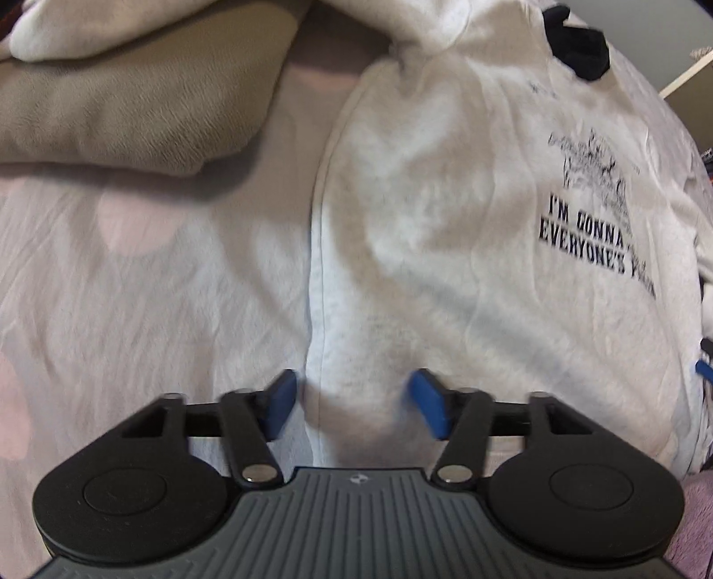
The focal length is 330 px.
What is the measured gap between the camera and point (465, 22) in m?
0.236

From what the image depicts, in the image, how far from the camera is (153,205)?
0.154 metres

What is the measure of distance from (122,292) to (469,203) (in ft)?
0.675

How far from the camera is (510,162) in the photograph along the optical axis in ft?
0.693

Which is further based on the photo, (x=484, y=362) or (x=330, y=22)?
(x=330, y=22)

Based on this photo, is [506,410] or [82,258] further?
[82,258]

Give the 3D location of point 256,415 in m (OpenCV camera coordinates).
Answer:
(-0.030, 0.036, 0.091)

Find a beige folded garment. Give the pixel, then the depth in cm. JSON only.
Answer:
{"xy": [134, 103], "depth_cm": 11.0}

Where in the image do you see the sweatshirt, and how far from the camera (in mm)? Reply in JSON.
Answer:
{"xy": [446, 223], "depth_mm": 184}

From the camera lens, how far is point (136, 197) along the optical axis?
152mm

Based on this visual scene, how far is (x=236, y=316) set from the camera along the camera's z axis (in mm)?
154

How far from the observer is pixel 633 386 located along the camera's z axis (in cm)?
18.9

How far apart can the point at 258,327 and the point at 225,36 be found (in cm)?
16.2

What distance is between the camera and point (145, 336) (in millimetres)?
140

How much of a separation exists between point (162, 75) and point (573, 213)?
285mm

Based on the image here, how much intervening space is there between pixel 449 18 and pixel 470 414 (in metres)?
0.348

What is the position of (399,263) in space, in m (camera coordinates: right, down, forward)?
(0.022, -0.016, 0.173)

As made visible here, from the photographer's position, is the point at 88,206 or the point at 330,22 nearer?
the point at 88,206

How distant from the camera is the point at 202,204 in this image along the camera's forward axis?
0.161 metres
